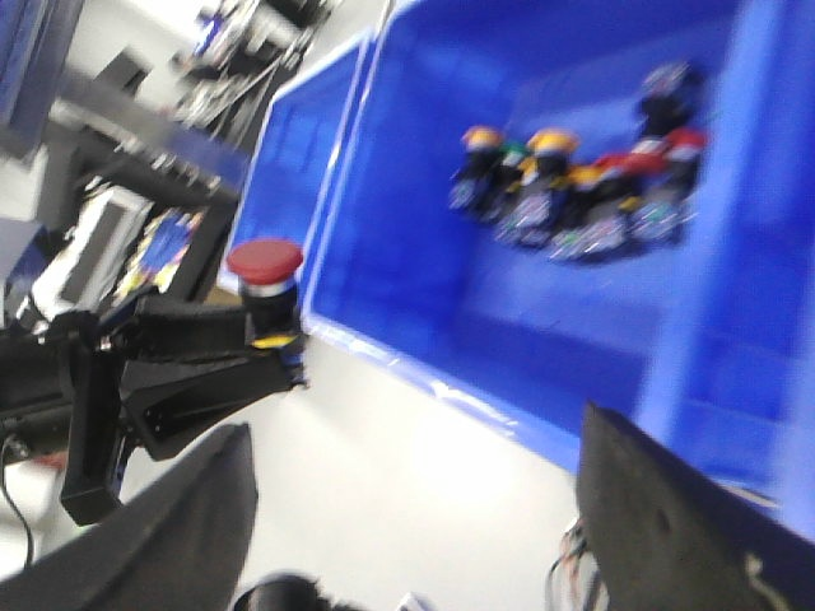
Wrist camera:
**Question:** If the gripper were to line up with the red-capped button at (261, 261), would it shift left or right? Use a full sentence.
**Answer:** For alignment with the red-capped button at (261, 261), the direction of travel is left.

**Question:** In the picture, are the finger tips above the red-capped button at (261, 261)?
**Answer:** No.

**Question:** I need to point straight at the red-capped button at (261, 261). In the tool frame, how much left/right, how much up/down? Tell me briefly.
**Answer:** The gripper should go 0.074 m left and 0.023 m down.

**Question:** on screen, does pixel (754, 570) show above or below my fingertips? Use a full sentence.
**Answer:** Pixel (754, 570) appears below the fingertips in the image.

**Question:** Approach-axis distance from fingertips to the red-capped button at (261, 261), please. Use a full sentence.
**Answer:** Measured along the approach axis, the fingertips are short of the red-capped button at (261, 261) by 0.193 m.

